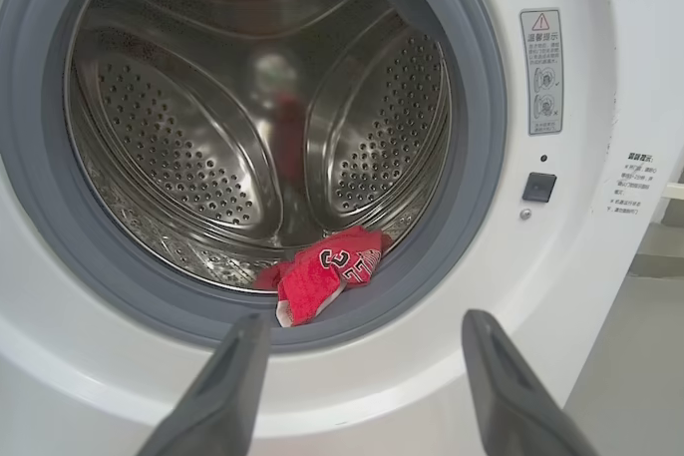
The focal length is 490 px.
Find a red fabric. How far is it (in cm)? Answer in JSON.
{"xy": [335, 265], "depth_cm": 41.7}
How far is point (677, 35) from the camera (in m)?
0.307
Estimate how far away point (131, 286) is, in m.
0.357
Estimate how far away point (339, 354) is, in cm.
41.6
